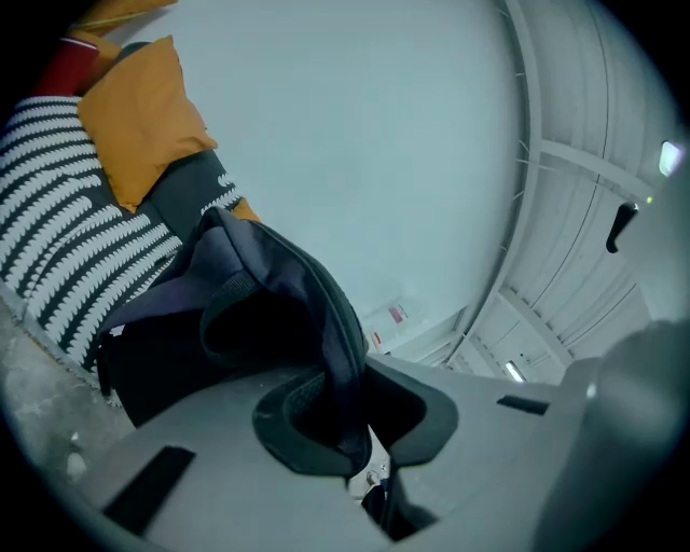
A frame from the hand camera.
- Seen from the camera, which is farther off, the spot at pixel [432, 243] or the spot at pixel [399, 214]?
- The spot at pixel [432, 243].
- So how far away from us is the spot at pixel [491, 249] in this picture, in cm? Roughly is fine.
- 153 centimetres.
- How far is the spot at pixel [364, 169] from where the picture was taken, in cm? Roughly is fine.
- 70 centimetres.
